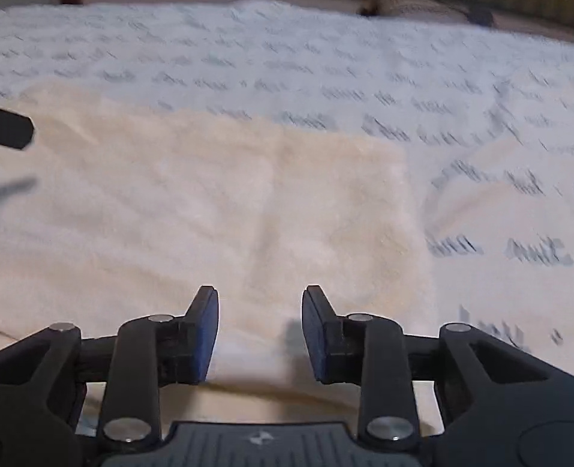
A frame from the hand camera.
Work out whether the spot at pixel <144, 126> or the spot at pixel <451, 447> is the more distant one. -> Of the spot at pixel <144, 126> and the spot at pixel <451, 447>, the one farther from the camera is the spot at pixel <144, 126>.
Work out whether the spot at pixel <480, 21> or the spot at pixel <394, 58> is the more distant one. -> Of the spot at pixel <480, 21> and the spot at pixel <394, 58>, the one farther from the camera is the spot at pixel <480, 21>.
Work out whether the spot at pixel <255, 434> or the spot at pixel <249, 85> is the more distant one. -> Of the spot at pixel <255, 434> and the spot at pixel <249, 85>, the one farther from the camera is the spot at pixel <249, 85>.
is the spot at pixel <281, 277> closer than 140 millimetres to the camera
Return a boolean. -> False
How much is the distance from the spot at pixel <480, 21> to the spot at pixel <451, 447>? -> The direct distance between the spot at pixel <480, 21> and the spot at pixel <451, 447> works out to 1209 millimetres.
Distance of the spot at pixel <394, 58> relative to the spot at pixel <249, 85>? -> In the real scene, the spot at pixel <249, 85> and the spot at pixel <394, 58> are separated by 206 millimetres, point to point.
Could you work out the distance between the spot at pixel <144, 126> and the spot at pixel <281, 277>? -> Between the spot at pixel <144, 126> and the spot at pixel <281, 277>, the distance is 168 millimetres.
